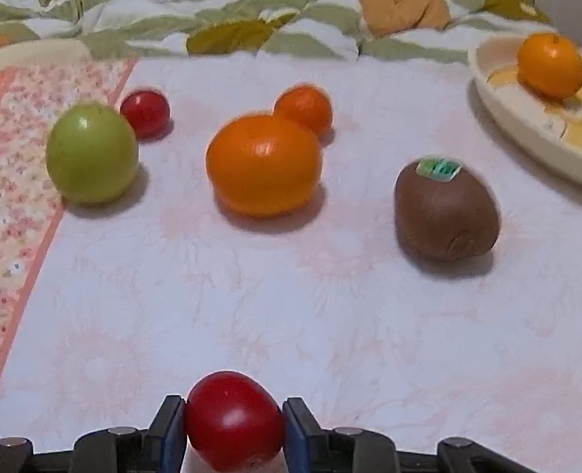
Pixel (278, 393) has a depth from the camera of 196 millimetres.
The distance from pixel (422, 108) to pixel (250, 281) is 196 millimetres.
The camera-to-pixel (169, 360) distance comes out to 204 millimetres.
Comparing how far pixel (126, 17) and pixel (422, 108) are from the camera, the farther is pixel (126, 17).
